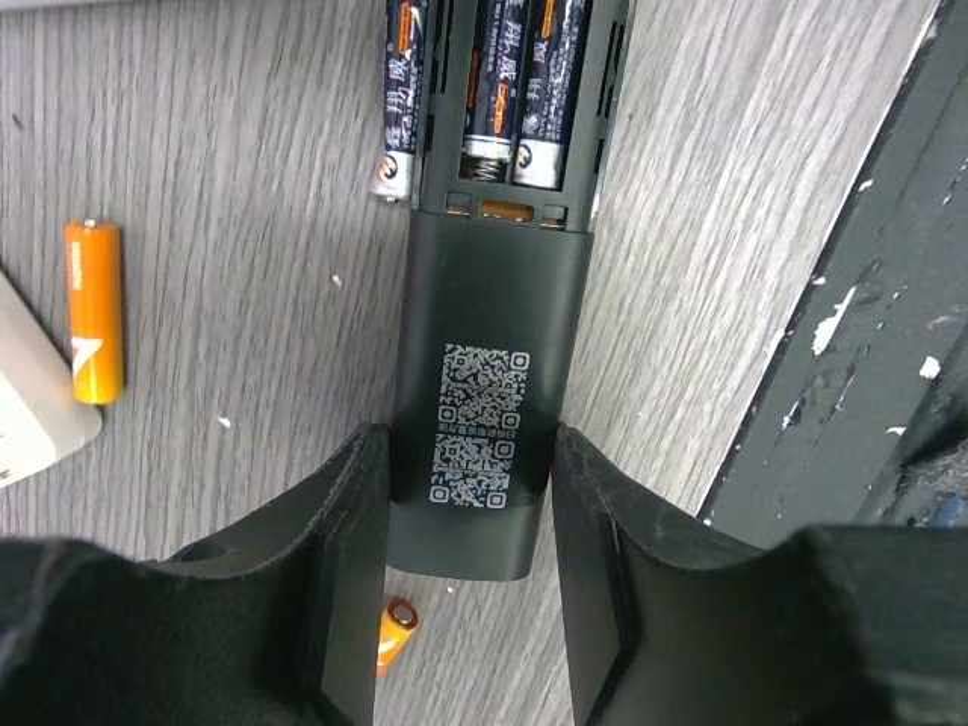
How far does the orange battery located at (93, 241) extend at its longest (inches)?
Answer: It's about 1.7 in long.
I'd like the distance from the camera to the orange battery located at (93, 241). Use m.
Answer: About 0.133 m from the camera.
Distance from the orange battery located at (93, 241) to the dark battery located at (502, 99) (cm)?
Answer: I'd say 9.7 cm.
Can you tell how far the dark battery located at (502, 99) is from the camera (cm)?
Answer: 11.4 cm or so.
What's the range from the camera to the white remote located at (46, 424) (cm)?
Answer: Roughly 13.6 cm.
